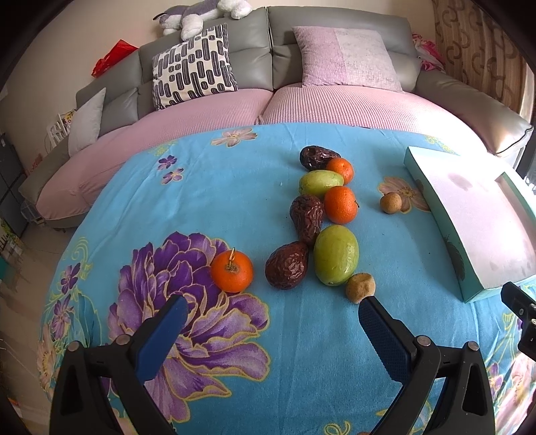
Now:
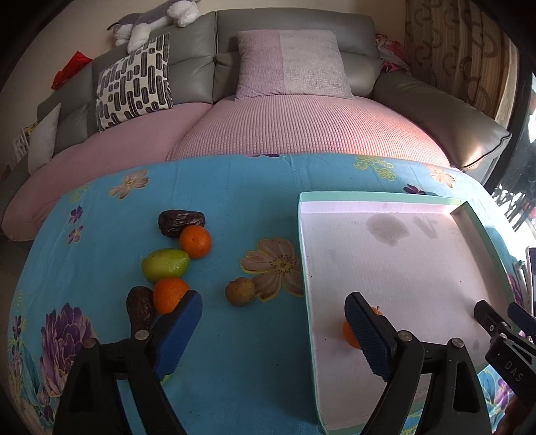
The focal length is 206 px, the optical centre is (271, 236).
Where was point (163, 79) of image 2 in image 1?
[226, 64]
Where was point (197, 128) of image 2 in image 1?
[280, 104]
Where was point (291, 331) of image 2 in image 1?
[429, 231]
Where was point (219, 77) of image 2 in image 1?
[279, 67]
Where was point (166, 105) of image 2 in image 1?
[232, 88]
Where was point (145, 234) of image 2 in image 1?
[279, 168]
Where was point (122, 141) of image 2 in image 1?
[196, 112]
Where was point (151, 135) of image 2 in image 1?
[230, 108]
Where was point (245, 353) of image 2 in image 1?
[406, 246]
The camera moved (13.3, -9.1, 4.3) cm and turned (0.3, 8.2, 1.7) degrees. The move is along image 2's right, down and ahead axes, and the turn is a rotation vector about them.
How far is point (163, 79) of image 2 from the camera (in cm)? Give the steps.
Match in image 1: (226, 64)
Lens distortion: too large to triangulate
Depth by eye ~ 56.1 cm
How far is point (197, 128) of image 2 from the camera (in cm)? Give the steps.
Match in image 1: (280, 104)
Lens distortion: too large to triangulate
Depth by eye ~ 45.7 cm
